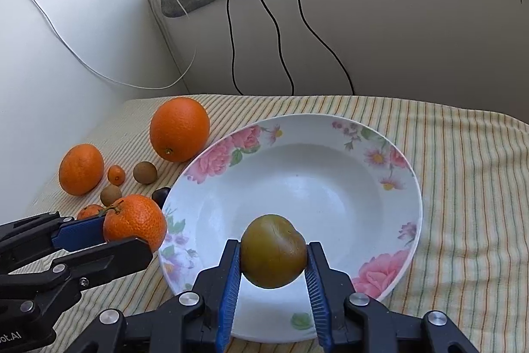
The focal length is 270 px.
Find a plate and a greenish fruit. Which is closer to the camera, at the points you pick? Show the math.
Plate: at (394, 185), depth ≈ 15.5 cm
Greenish fruit: at (273, 251), depth ≈ 10.4 cm
Compare the depths: 10.4 < 15.5
Answer: greenish fruit
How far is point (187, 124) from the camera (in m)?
0.239
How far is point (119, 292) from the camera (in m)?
0.177
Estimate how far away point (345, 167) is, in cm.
19.0
